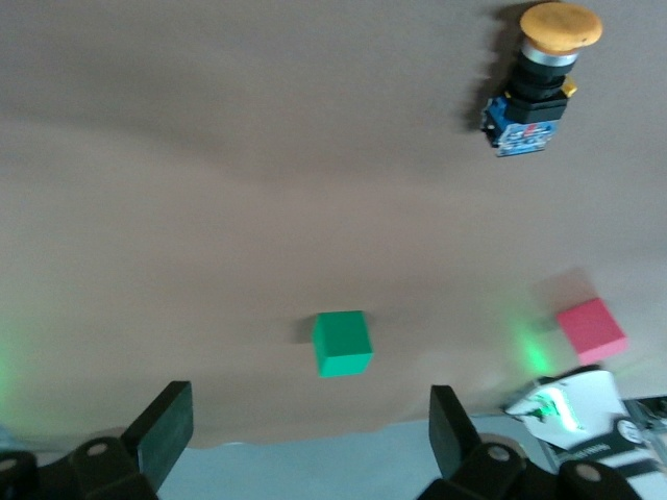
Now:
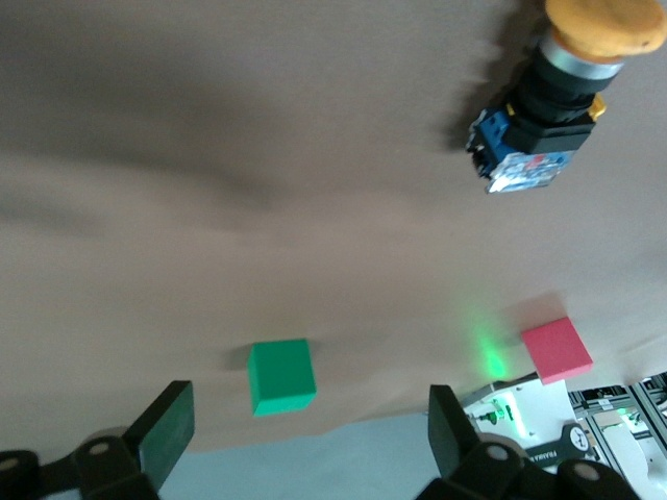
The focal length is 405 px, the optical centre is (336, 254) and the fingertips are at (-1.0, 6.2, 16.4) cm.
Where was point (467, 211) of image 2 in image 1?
[488, 183]
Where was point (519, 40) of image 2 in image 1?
[509, 47]
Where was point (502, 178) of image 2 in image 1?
[507, 144]
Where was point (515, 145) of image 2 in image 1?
[513, 118]
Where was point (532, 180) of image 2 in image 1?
[530, 146]
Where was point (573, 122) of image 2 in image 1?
[552, 98]
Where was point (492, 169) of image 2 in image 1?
[499, 137]
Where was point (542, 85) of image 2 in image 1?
[526, 75]
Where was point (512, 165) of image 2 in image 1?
[512, 132]
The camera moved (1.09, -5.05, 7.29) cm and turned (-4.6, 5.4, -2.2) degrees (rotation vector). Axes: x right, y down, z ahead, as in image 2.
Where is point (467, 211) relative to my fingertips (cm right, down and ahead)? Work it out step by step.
In image 1: (488, 183)
Lens distortion: small
Without the rotation = (488, 183) rotated by (4.6, -5.4, 2.2) degrees = (451, 157)
Parallax in y = 157 − 211 = -54 px
Pixels from centre = 157 − 254 = -97 px
Depth = (focal length × move down − pixels from centre × move ahead) ÷ parallax = (405 × (-5.05) − (-97) × 7.29) ÷ (-54) = (-2045.25 − (-707.13)) ÷ (-54) = -1338.12 ÷ (-54) = 24.8 cm
Right of the camera = (x − centre x) × depth ÷ focal length = (467 − 336) × 24.8 ÷ 405 = 8.0 cm
Down from the camera = (y − centre y) × depth ÷ focal length = (211 − 254) × 24.8 ÷ 405 = -2.6 cm
Offset = (right, down, depth) − fingertips = (8.0, -2.6, 24.8) − (-1.0, 6.2, 16.4) = (9.0, -8.8, 8.4) cm
Would closing now pinch that exact spot? no
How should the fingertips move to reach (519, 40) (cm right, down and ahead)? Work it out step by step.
In image 1: (509, 47)
Lens distortion: small
Without the rotation = (509, 47) rotated by (4.6, -5.4, 2.2) degrees = (480, 19)
Parallax in x = 480 − 519 = -39 px
Pixels from centre = 480 − 336 = 144 px
Depth = (focal length × move right − pixels from centre × move ahead) ÷ parallax = (405 × 1.09 − 144 × 7.29) ÷ (-39) = (441.45 − 1049.76) ÷ (-39) = -608.31 ÷ (-39) = 15.6 cm
Right of the camera ≈ 7.1 cm
Down from the camera ≈ -8.4 cm
Offset = (right, down, depth) − fingertips = (7.1, -8.4, 15.6) − (-1.0, 6.2, 16.4) = (8.1, -14.6, -0.8) cm
Would closing now pinch that exact spot? no
